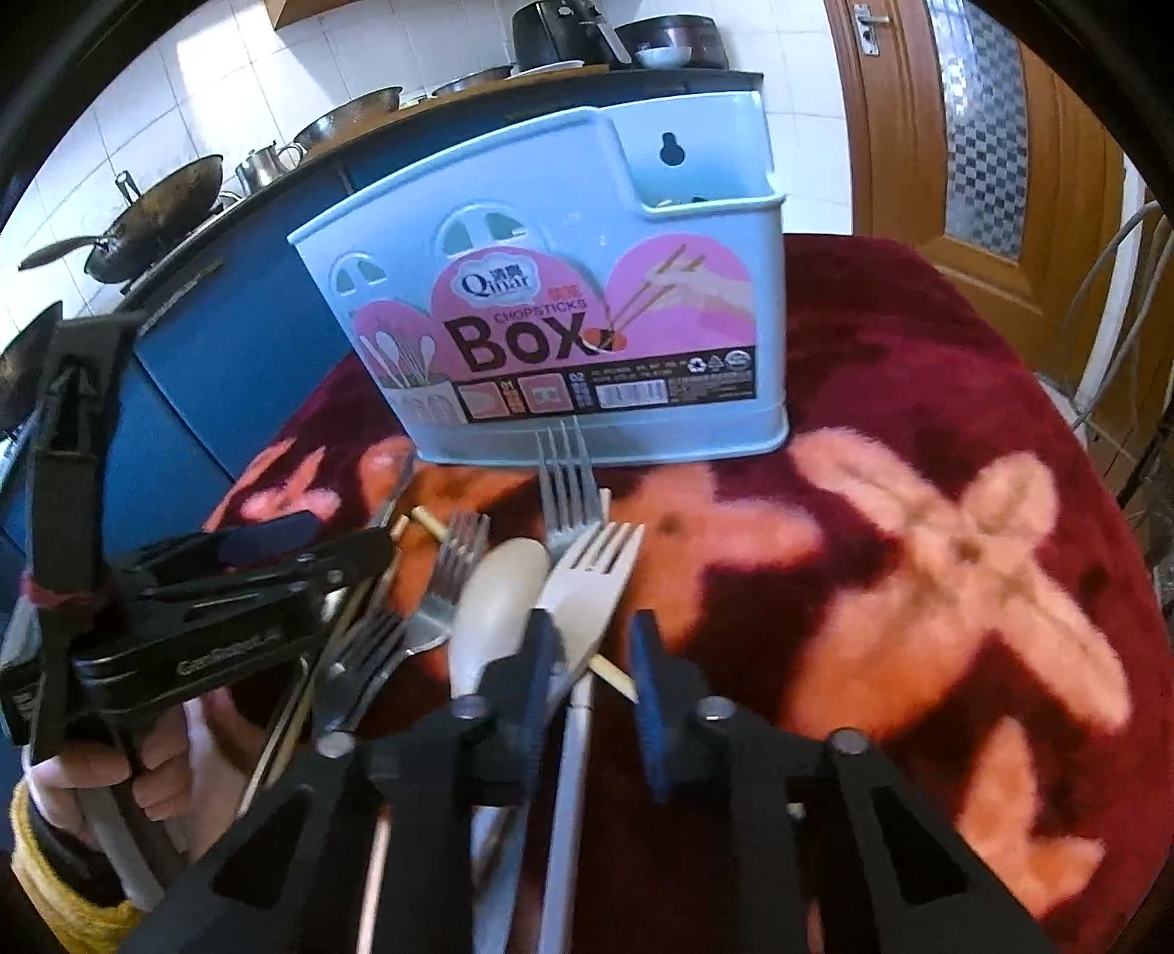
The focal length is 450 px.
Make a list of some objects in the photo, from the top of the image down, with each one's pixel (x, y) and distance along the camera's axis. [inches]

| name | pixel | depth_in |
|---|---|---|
| blue kitchen cabinet | [237, 356] | 17.9 |
| metal fork | [570, 492] | 6.7 |
| metal fork | [464, 546] | 6.6 |
| spoon | [495, 604] | 5.4 |
| metal fork | [340, 693] | 5.4 |

